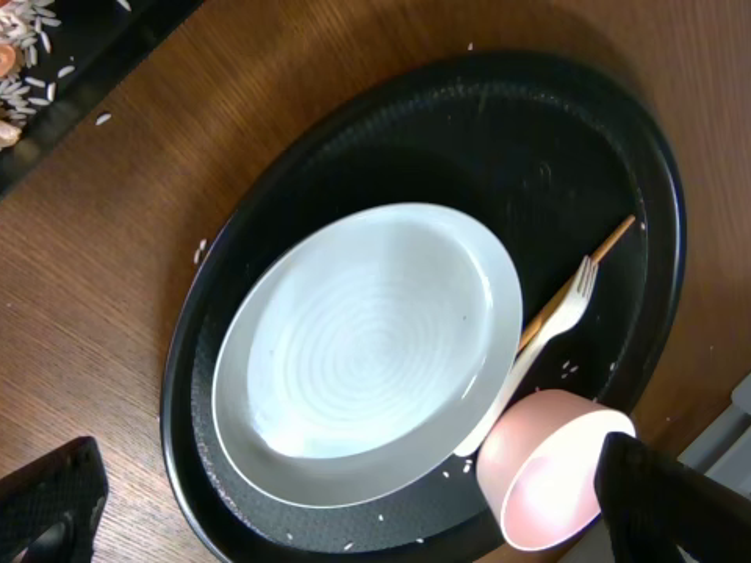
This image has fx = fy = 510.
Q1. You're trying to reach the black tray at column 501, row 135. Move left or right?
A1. right

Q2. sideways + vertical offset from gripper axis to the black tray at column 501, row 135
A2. right by 7.9 centimetres; up by 2.3 centimetres

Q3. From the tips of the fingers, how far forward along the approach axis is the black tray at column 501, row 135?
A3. 21.0 centimetres

